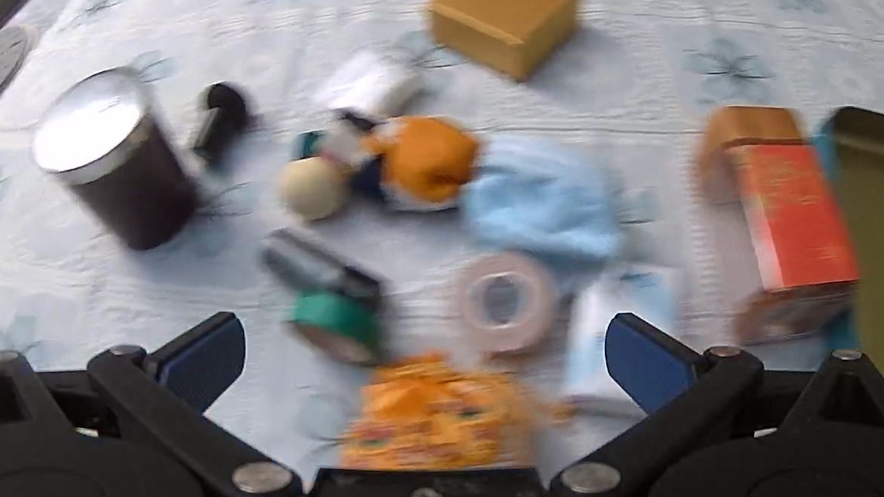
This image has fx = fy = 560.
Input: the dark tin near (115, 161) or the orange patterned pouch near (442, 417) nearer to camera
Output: orange patterned pouch
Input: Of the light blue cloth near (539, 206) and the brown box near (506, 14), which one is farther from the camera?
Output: brown box
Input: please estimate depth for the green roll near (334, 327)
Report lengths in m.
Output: 0.250
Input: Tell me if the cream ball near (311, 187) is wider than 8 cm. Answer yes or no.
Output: No
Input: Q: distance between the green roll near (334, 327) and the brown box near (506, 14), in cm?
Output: 25.7
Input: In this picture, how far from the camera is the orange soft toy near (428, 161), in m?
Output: 0.310
